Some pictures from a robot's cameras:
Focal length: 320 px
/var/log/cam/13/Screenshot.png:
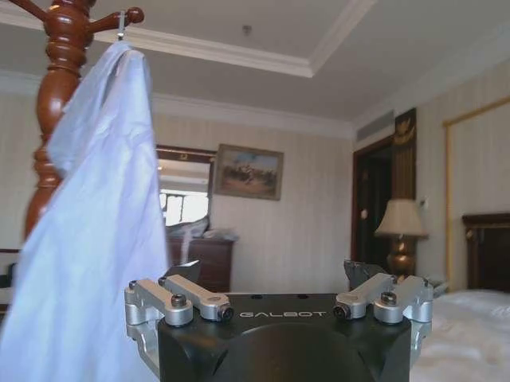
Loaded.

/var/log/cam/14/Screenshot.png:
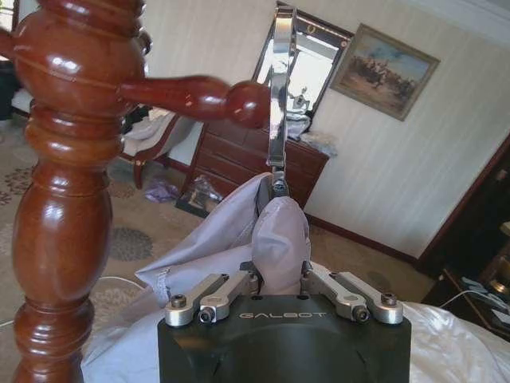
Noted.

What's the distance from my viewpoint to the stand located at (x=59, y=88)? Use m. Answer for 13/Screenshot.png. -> 0.60
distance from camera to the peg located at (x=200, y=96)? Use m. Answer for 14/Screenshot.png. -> 0.19
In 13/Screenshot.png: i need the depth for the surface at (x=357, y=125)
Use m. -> 4.10
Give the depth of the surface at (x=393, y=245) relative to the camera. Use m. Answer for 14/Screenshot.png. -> 3.63
